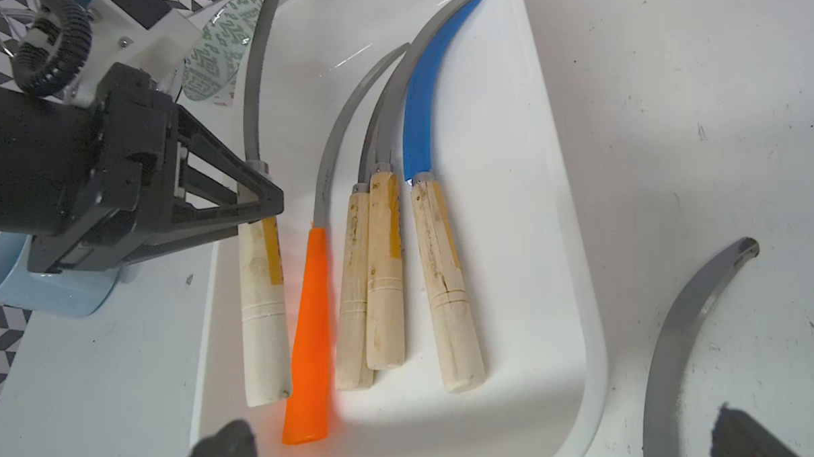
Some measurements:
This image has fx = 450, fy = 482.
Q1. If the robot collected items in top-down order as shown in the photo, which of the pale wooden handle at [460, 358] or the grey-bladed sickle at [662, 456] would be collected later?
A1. The grey-bladed sickle.

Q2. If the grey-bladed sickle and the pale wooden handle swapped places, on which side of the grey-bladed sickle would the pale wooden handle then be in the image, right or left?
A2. Right.

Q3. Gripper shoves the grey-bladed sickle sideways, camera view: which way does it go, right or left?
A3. Right.

